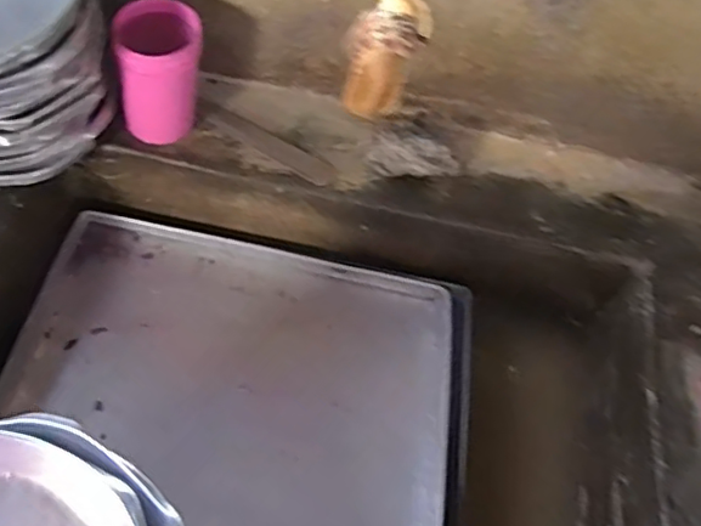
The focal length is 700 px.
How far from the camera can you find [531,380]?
0.838m

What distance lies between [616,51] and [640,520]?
41.9 cm

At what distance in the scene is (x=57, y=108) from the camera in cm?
60.9

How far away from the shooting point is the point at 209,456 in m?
0.711

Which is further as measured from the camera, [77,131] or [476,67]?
[476,67]

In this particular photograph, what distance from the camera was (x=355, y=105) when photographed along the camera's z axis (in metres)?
0.452

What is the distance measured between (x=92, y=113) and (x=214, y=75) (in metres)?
0.162

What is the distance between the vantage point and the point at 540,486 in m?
0.802

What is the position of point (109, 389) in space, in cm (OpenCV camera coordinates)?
(-25.2, 13.2, 71.1)

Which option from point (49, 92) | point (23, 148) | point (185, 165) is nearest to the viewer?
point (49, 92)

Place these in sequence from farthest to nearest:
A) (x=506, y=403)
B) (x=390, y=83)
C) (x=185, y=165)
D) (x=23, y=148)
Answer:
(x=506, y=403)
(x=185, y=165)
(x=23, y=148)
(x=390, y=83)

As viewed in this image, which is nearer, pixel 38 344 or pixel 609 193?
pixel 38 344

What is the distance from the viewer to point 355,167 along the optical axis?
77.7cm

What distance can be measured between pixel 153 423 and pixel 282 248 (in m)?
0.251

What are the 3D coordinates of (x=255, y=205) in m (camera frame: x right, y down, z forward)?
(-0.110, -0.065, 0.785)

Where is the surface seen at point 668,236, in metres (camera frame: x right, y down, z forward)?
(0.309, -0.032, 0.792)

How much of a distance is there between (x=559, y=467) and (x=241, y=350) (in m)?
0.346

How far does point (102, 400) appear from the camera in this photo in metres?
0.701

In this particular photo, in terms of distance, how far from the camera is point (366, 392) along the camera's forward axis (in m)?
0.764

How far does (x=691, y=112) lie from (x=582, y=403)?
0.314 meters

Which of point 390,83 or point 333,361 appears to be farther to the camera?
point 333,361

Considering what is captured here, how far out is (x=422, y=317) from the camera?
807mm

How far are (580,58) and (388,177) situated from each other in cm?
21.5
